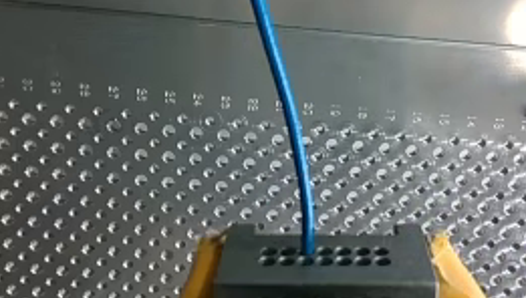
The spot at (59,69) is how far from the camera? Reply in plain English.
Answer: That's 44.5 cm.
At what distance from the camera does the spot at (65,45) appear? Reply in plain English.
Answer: The camera is 44.0 cm from the spot at (65,45).
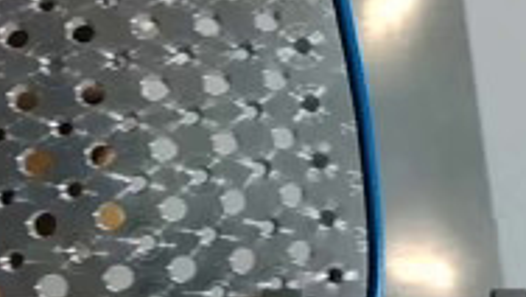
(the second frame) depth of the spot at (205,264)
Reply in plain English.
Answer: That's 28.1 cm.
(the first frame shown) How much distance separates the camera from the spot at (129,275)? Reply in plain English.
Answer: Close to 48.5 cm.
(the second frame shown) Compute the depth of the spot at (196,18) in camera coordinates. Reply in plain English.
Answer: It's roughly 29.2 cm from the lens.
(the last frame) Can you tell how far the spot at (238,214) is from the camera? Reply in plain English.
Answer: Approximately 28.4 cm.
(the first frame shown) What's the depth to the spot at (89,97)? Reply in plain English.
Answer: Its depth is about 44.9 cm.
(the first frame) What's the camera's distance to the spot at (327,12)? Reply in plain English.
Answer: Its depth is about 42.0 cm.
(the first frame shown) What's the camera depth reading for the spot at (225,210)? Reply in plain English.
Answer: Approximately 46.5 cm.
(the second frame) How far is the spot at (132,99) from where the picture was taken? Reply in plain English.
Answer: 28.4 cm or so.
